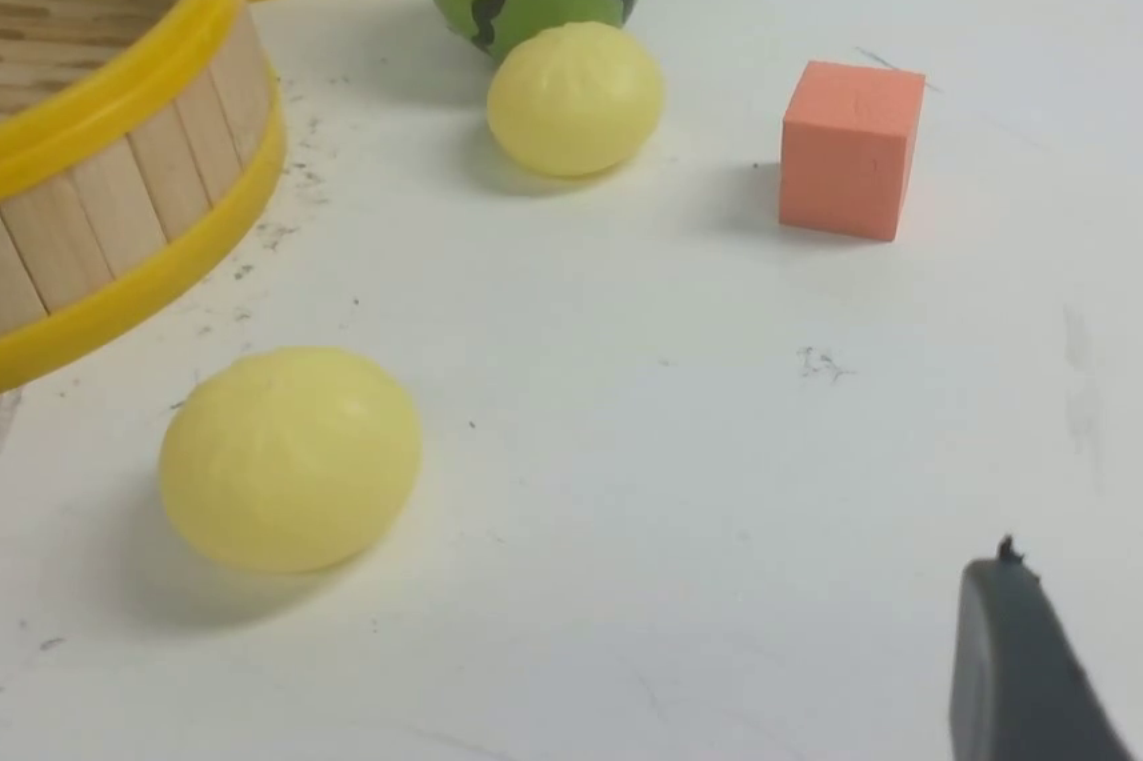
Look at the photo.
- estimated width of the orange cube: 35 millimetres
